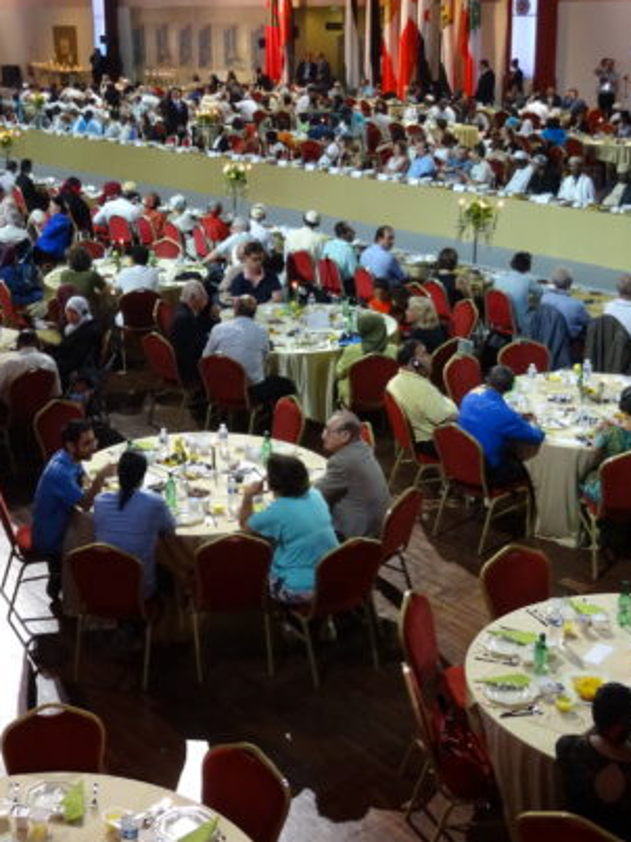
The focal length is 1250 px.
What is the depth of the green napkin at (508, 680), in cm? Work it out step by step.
Edges: (482, 683), (530, 680)
True span: about 20.1 cm
Span in pixels = sqrt((530 - 482)^2 + (683 - 680)^2) = 48 px
Depth = focal length * true span / span in pixels = 1250 * 20.1 / 48 = 523.4 cm
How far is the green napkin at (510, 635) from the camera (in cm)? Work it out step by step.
Edges: (489, 633), (535, 640)
True span: about 20.9 cm
Span in pixels = sqrt((535 - 489)^2 + (640 - 633)^2) = 47 px
Depth = focal length * true span / span in pixels = 1250 * 20.9 / 47 = 555.9 cm
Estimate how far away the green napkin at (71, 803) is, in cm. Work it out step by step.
Edges: (77, 782), (76, 824)
True span: about 15.3 cm
Span in pixels = sqrt((77 - 76)^2 + (824 - 782)^2) = 42 px
Depth = focal length * true span / span in pixels = 1250 * 15.3 / 42 = 455.4 cm
